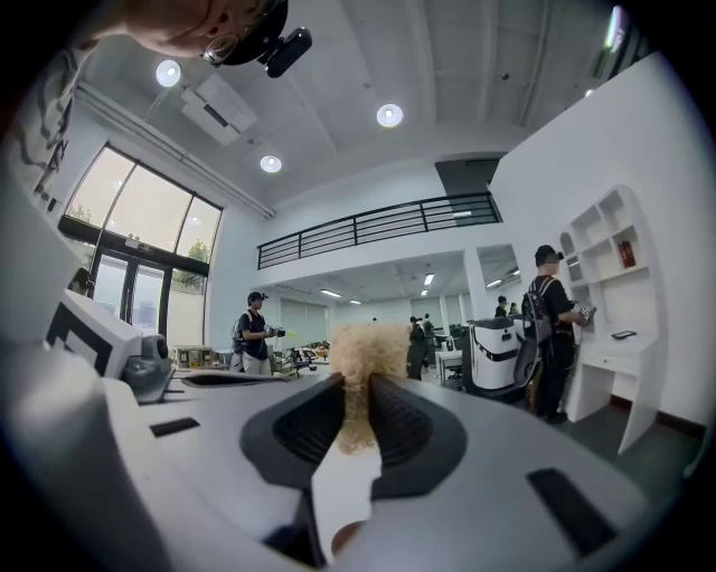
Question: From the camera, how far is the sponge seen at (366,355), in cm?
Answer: 10.2 cm

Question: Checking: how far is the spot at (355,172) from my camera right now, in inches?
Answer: 146.7 in

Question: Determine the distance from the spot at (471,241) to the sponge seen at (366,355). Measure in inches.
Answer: 137.9 in

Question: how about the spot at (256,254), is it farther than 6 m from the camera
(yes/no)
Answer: no

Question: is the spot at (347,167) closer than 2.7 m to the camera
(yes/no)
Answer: no

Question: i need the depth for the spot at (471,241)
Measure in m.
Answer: 2.758 m

